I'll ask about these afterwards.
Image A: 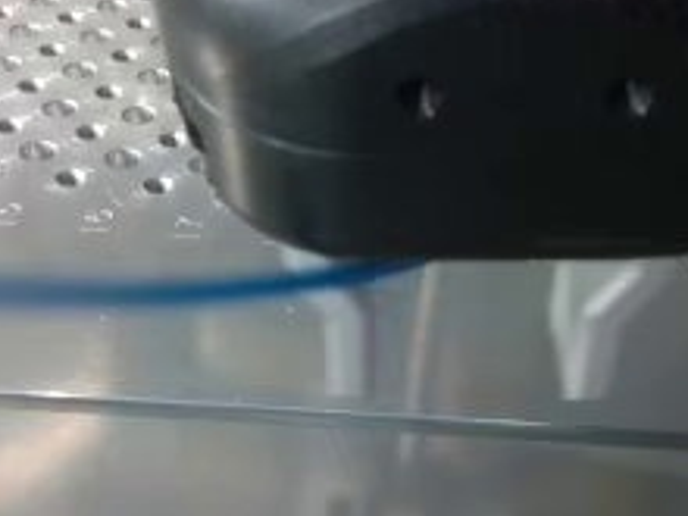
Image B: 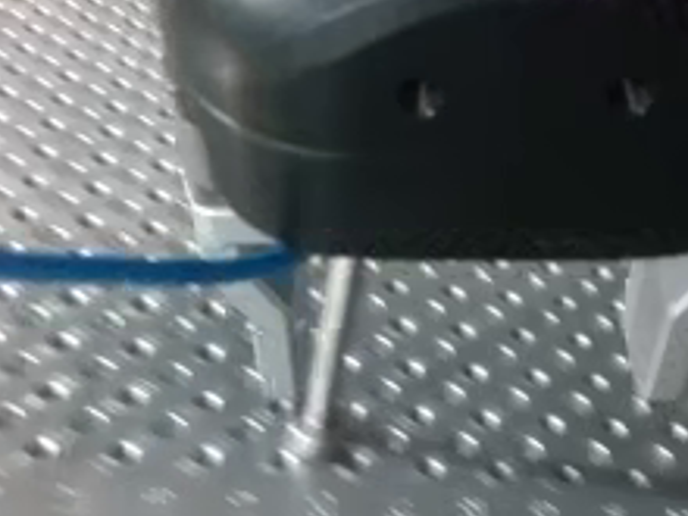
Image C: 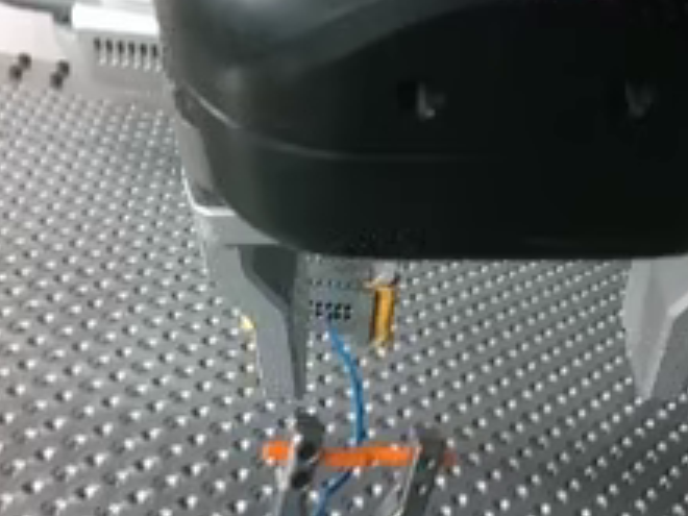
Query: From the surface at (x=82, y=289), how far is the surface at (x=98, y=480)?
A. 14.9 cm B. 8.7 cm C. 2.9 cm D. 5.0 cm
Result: A. 14.9 cm
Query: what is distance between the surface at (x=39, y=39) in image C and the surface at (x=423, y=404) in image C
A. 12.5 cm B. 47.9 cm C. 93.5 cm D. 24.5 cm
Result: B. 47.9 cm
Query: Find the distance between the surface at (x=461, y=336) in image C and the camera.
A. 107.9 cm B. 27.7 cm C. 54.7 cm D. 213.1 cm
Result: C. 54.7 cm
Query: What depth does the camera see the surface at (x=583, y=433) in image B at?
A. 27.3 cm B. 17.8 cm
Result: A. 27.3 cm
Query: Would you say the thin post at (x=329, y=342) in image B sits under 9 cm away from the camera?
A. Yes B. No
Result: B. No
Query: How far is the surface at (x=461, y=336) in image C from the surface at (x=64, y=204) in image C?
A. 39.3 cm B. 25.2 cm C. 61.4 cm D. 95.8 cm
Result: B. 25.2 cm
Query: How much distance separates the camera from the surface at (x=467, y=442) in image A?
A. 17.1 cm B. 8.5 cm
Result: A. 17.1 cm
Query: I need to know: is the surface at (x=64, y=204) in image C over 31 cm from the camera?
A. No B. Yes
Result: B. Yes
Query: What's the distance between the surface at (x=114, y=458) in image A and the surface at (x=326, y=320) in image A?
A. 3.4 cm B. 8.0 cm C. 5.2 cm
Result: C. 5.2 cm
